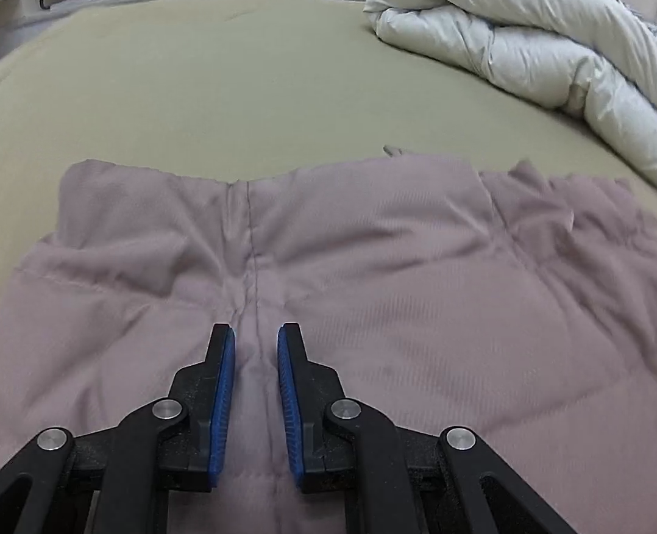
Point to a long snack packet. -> This photo doesn't show any long snack packet.
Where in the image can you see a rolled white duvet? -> [541, 51]
